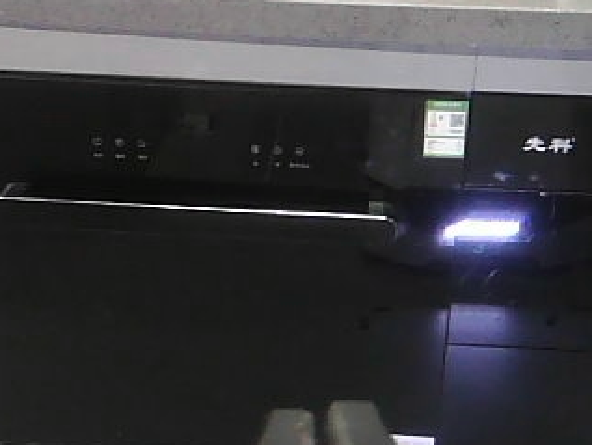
Query: Which of these is closer to the viewer: pixel x=6, y=339 or pixel x=579, y=38?
Result: Pixel x=579, y=38 is in front.
Query: What's the distance to pixel x=432, y=12 from the camera position in mm? A rough figure will do.
Result: Roughly 926 mm from the viewpoint.
Query: Pixel x=272, y=159 is how far from the camera in mm? A rough figure will do.
Result: Roughly 1018 mm from the viewpoint.
Query: please estimate depth for pixel x=187, y=337
Give it in mm. A rough figure will do.
Result: 1121 mm from the camera.
Query: How far away does pixel x=164, y=343 sit from the point where this was shot in mm? A rough figure will do.
Result: Roughly 1130 mm.
